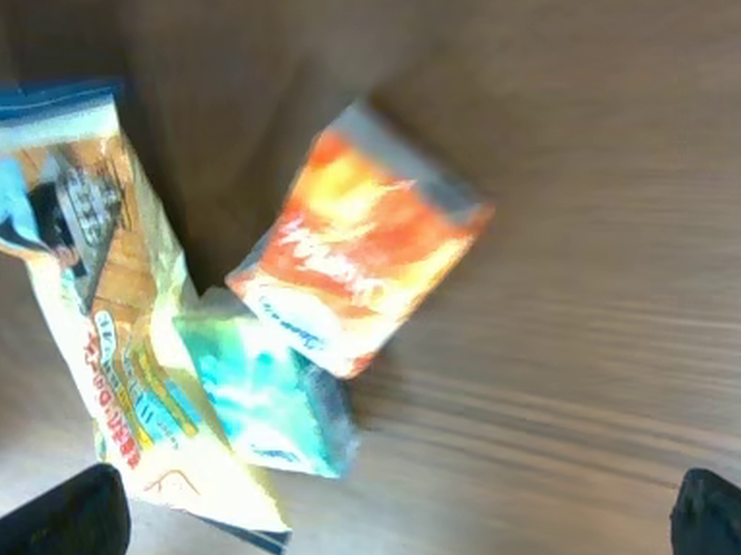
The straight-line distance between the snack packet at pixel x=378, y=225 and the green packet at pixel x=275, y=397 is 9cm.
